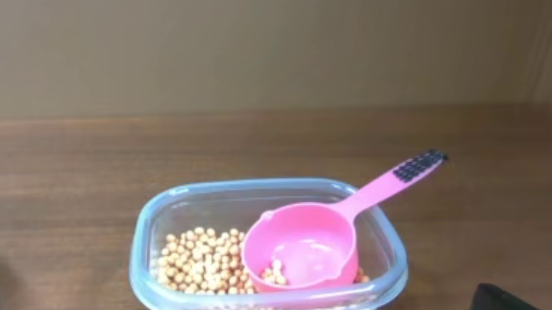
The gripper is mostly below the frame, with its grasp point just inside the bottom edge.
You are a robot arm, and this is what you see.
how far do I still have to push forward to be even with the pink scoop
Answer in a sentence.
Ignoring sideways offset, the pink scoop is ahead of the fingertips along the gripper's pointing direction by 8.0 inches.

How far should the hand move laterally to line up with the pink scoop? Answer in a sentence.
The arm's lateral step to align the jaws with the pink scoop is 1.8 inches right.

